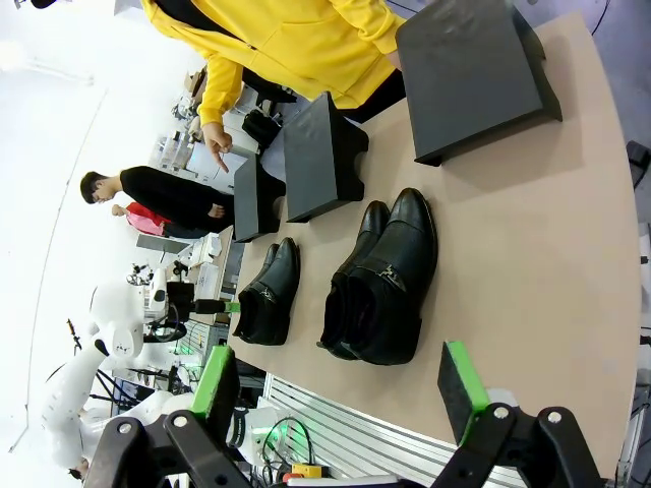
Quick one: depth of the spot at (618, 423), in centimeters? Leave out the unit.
24.7
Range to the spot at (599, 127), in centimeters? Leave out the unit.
33.2
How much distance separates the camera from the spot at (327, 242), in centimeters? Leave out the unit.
81.0
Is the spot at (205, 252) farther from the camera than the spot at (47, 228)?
No.
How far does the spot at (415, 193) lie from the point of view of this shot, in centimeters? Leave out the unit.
55.2
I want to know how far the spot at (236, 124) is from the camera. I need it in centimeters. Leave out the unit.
406.6
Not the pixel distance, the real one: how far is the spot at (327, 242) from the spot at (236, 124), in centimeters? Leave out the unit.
372.0
